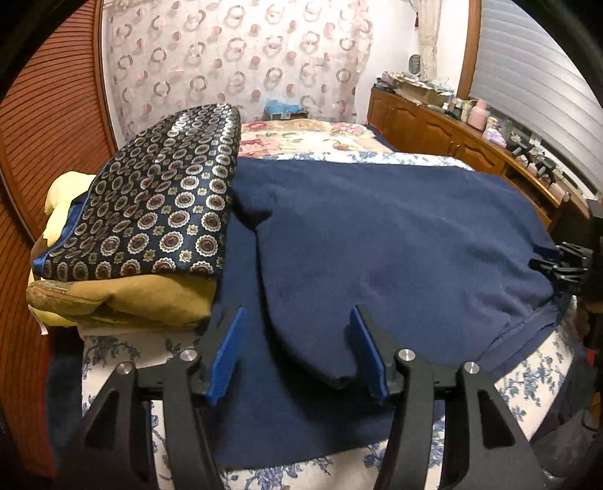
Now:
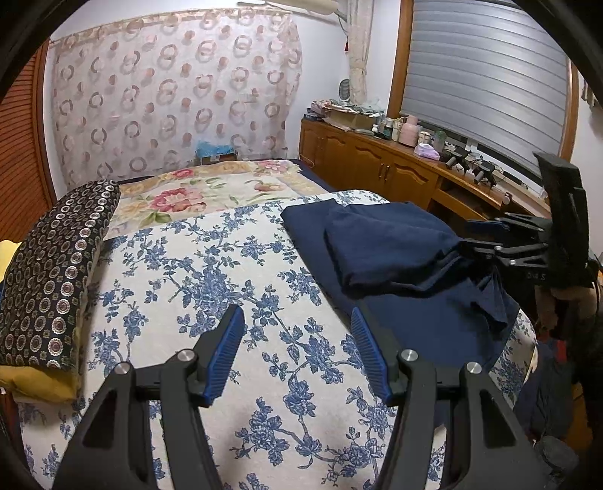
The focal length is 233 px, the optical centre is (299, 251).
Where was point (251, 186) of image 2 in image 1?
[329, 145]
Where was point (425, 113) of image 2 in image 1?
[493, 99]
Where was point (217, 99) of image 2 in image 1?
[288, 60]
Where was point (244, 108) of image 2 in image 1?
[315, 71]
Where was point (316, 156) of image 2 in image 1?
[384, 125]
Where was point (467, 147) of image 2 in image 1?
[531, 141]
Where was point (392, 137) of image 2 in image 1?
[461, 118]
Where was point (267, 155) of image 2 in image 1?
[336, 119]
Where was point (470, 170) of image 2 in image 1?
[533, 164]
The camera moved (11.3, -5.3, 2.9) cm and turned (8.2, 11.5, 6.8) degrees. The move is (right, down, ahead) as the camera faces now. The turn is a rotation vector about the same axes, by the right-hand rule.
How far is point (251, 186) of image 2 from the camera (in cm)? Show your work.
In image 1: (329, 145)
Lens distortion: too large to triangulate
Depth ≈ 110.7 cm
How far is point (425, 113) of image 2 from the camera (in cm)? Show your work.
In image 1: (493, 99)
Lens distortion: too large to triangulate
Depth ≈ 137.9 cm
